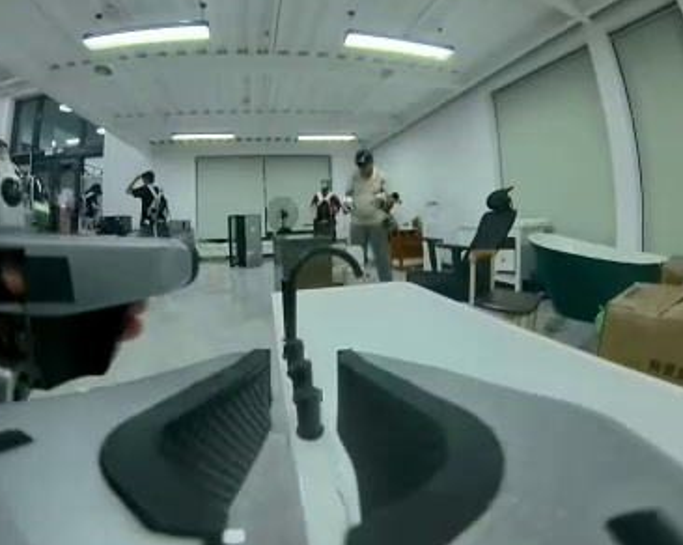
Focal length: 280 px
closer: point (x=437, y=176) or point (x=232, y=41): point (x=232, y=41)
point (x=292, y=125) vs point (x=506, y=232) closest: point (x=506, y=232)
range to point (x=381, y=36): 199 cm
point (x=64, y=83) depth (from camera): 210 cm
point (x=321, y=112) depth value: 454 cm
